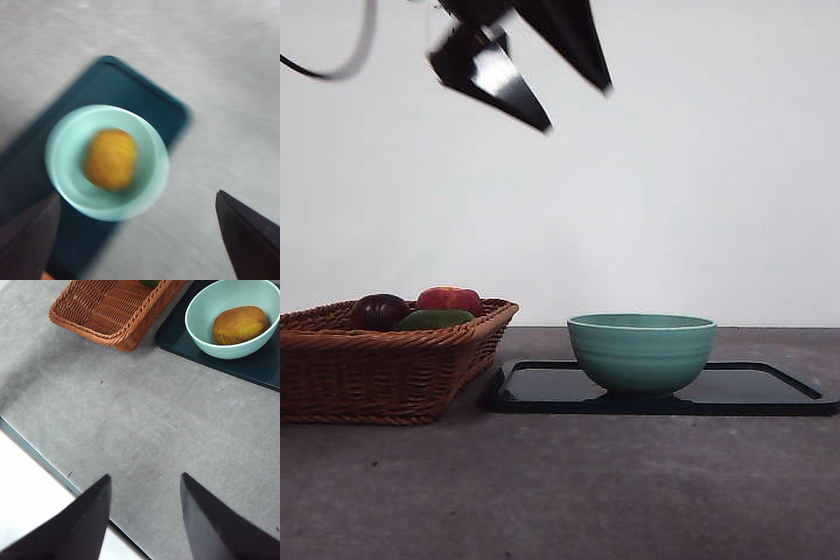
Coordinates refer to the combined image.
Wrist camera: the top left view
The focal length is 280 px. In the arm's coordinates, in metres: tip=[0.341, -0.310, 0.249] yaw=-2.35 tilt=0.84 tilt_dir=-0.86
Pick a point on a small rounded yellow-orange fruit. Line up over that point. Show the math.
Small rounded yellow-orange fruit: at (110, 159)
Spot straight below the gripper: (122, 248)
Offset right in the image ≈ -0.017 m
Offset up in the image ≈ 0.086 m
Image right, in the arm's axes = (cos(yaw), sin(yaw)) = (cos(-2.35), sin(-2.35)) = (-0.703, -0.711)
Image up, in the arm's axes = (-sin(yaw), cos(yaw)) = (0.711, -0.703)
Move = offset right · image right + offset up · image up = -0.017 · (-0.703, -0.711) + 0.086 · (0.711, -0.703) = (0.073, -0.048) m
Goal = tip + move = (0.341, -0.310) + (0.073, -0.048) = (0.414, -0.358) m
Distance to move = √(0.073² + (-0.048)²) = 0.087 m
Lined up to begin with (within 0.02 m)? 0.087 ≥ 0.02, so no
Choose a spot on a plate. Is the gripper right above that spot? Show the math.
Plate: at (76, 163)
Spot straight below the gripper: (122, 248)
Offset right in the image ≈ -0.058 m
Offset up in the image ≈ 0.090 m
Image right, in the arm's axes = (cos(yaw), sin(yaw)) = (cos(-2.35), sin(-2.35)) = (-0.703, -0.711)
Image up, in the arm's axes = (-sin(yaw), cos(yaw)) = (0.711, -0.703)
Move = offset right · image right + offset up · image up = -0.058 · (-0.703, -0.711) + 0.090 · (0.711, -0.703) = (0.105, -0.022) m
Goal = tip + move = (0.341, -0.310) + (0.105, -0.022) = (0.446, -0.332) m
Distance to move = √(0.105² + (-0.022)²) = 0.107 m
Lined up (within 0.02 m)? 0.107 ≥ 0.02, so no
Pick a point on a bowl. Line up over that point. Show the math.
Bowl: at (64, 148)
Spot straight below the gripper: (122, 248)
Offset right in the image ≈ -0.070 m
Offset up in the image ≈ 0.098 m
Image right, in the arm's axes = (cos(yaw), sin(yaw)) = (cos(-2.35), sin(-2.35)) = (-0.703, -0.711)
Image up, in the arm's axes = (-sin(yaw), cos(yaw)) = (0.711, -0.703)
Move = offset right · image right + offset up · image up = -0.070 · (-0.703, -0.711) + 0.098 · (0.711, -0.703) = (0.119, -0.019) m
Goal = tip + move = (0.341, -0.310) + (0.119, -0.019) = (0.460, -0.329) m
Distance to move = √(0.119² + (-0.019)²) = 0.121 m
Lined up to begin with (within 0.02 m)? 0.121 ≥ 0.02, so no
